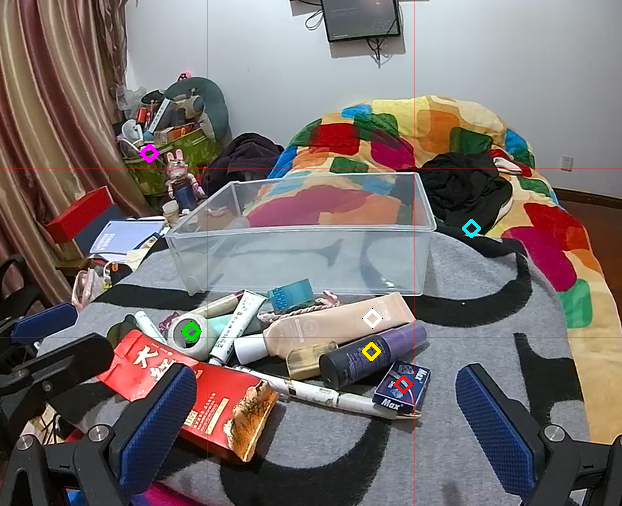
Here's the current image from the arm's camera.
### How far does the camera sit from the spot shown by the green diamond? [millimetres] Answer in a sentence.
It's 245 mm away.

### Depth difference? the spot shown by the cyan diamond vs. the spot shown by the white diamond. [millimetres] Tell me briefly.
About 357 mm further away.

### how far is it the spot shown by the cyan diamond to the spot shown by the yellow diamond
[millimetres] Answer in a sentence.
It's about 520 mm.

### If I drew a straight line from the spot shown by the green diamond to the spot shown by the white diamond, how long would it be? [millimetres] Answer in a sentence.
They're about 153 mm apart.

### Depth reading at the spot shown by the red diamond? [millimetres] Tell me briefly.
179 mm from the camera.

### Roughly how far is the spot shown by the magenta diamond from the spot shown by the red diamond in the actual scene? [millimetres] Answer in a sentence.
I get 1982 mm.

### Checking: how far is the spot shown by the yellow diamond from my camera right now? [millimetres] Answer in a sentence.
It's roughly 192 mm from the lens.

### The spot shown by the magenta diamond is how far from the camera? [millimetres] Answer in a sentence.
The spot shown by the magenta diamond sits about 1681 mm away.

